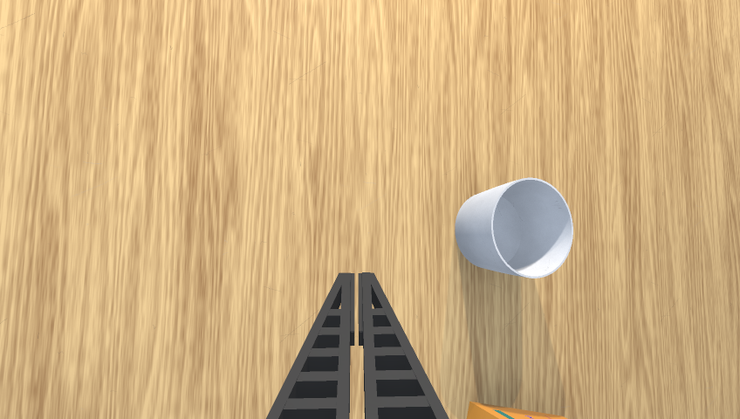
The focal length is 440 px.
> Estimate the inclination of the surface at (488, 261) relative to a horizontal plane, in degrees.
About 85 degrees
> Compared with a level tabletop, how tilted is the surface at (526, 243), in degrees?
About 84 degrees
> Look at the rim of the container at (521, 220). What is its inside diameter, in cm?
About 6.9 centimetres
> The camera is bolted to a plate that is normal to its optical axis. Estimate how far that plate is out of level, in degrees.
About 21 degrees
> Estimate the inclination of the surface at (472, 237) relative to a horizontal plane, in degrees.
About 85 degrees
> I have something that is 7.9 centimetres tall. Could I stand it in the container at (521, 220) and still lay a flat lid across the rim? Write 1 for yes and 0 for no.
0
